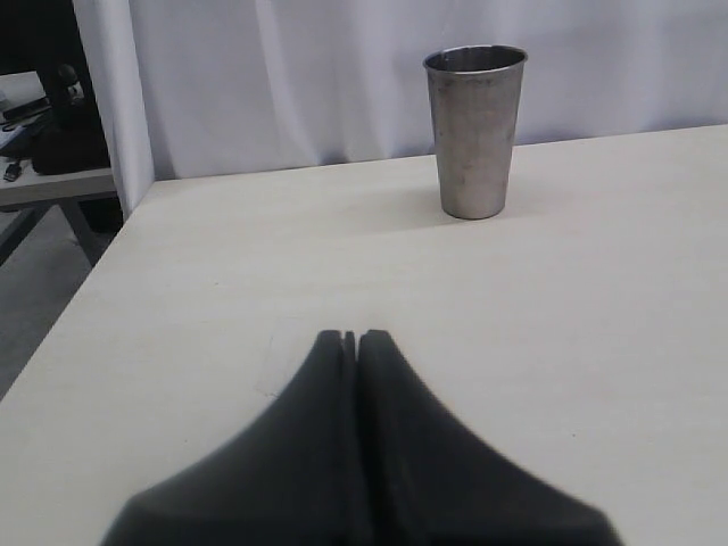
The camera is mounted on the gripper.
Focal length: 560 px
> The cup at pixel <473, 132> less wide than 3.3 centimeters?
no
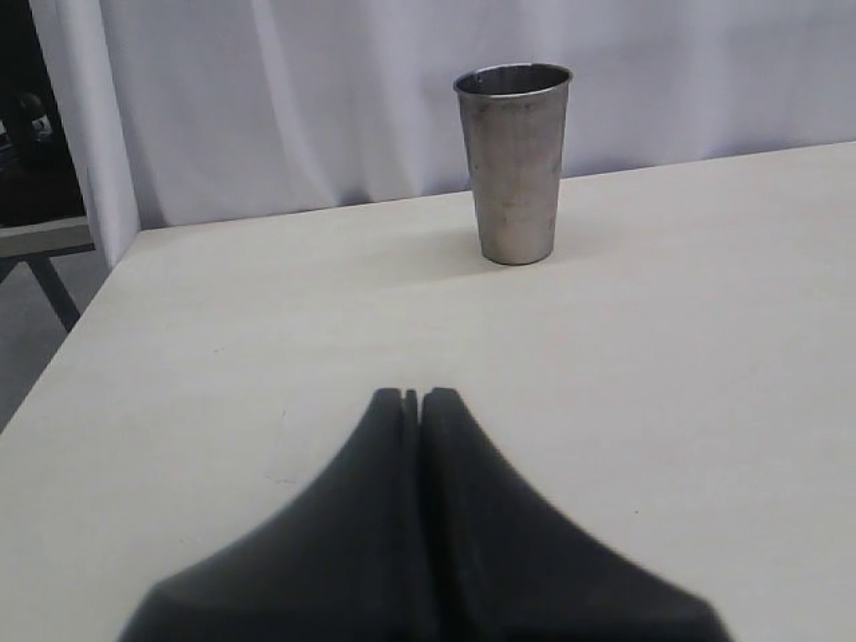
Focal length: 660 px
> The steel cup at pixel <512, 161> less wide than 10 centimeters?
yes
